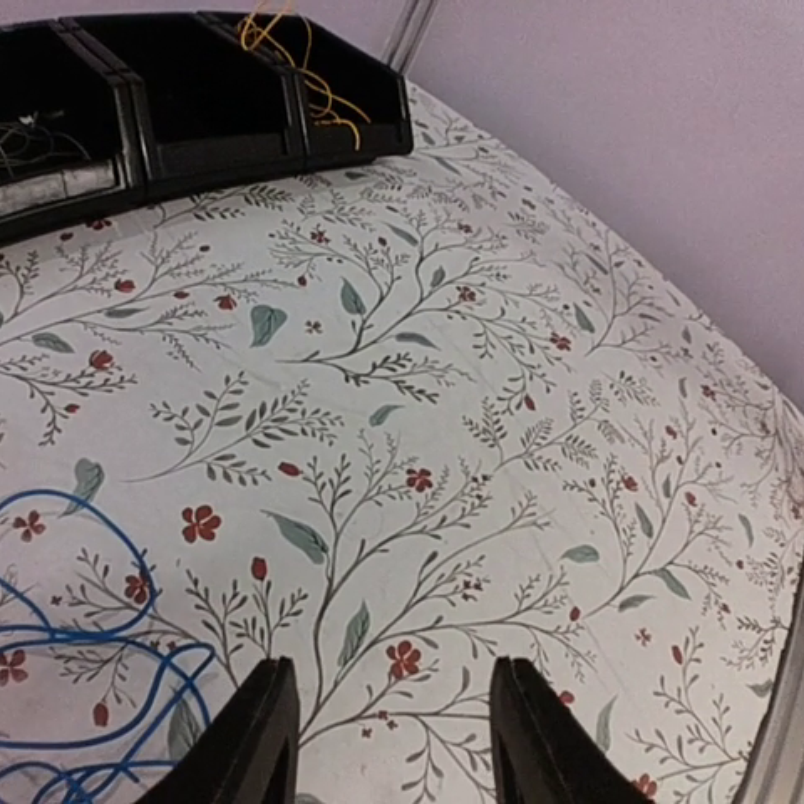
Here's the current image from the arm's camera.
### From the viewpoint of someone looking out from the camera, is the black tray near (9, 74) on their right or left?
Left

### Is more or less of the black tray near (9, 74) found on the photo's right half than on its left half?
Less

### Which half of the photo should I crop off to keep the part of the black plastic three-compartment bin near (109, 116), left or right?
Right

